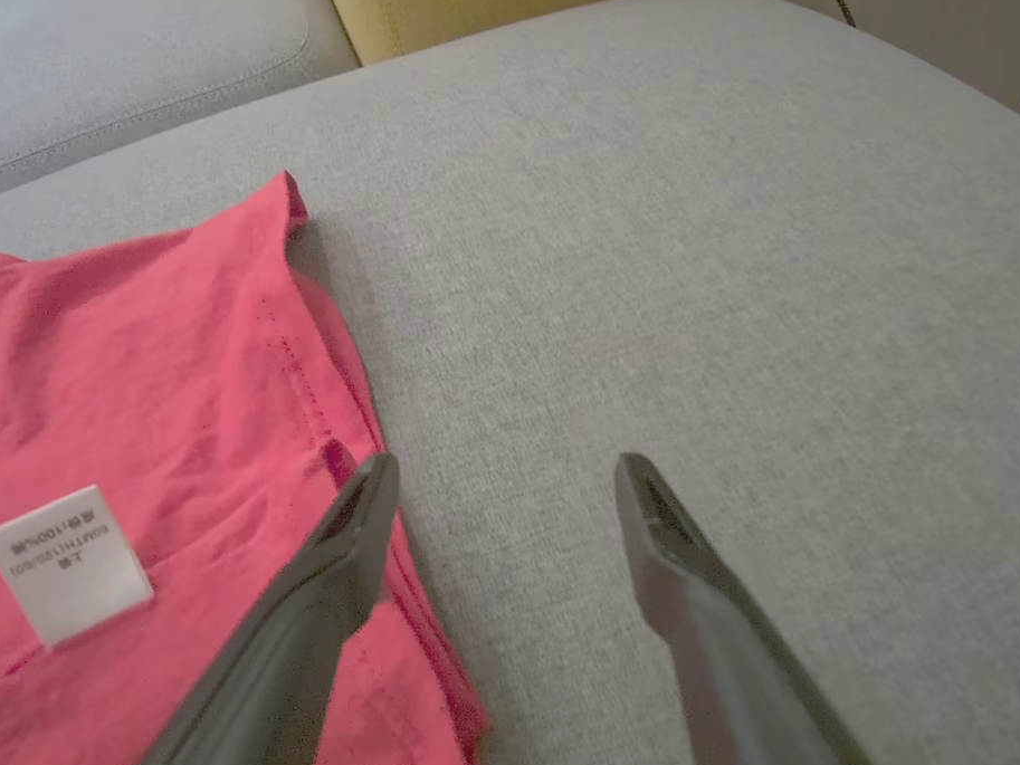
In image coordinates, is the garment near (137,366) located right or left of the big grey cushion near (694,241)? left
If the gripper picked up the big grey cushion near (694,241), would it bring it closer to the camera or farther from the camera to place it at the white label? closer
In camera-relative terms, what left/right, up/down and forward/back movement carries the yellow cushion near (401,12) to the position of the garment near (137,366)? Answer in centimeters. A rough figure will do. left: 4 centimeters, then down: 32 centimeters, then back: 26 centimeters
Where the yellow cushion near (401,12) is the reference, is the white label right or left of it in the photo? left
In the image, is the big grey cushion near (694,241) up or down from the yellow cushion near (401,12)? down
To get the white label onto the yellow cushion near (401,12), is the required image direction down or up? up
